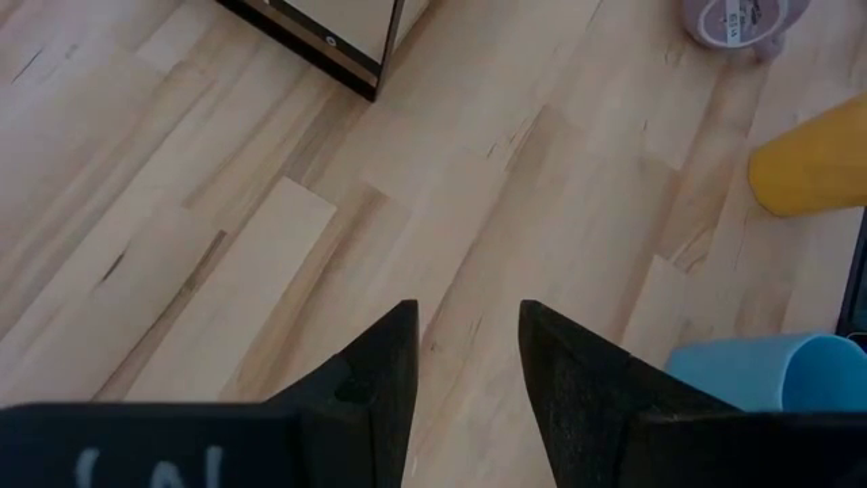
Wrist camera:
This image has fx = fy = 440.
Q: Looking at this image, is the black-framed rack near (335, 61) placed to the right or the left of the pale blue-grey mug near (778, 373)?
A: left
Q: On screen, must the pale blue-grey mug near (778, 373) move down or up to reach the black-framed rack near (335, 61)?
A: up
Q: Quick check: if the gripper pushes 27 cm straight ahead, do the fingertips stop short of the pale blue-grey mug near (778, 373)?
A: no
Q: Does a forward move of 13 cm take the gripper's fingertips past the black-framed rack near (335, 61)?
A: no
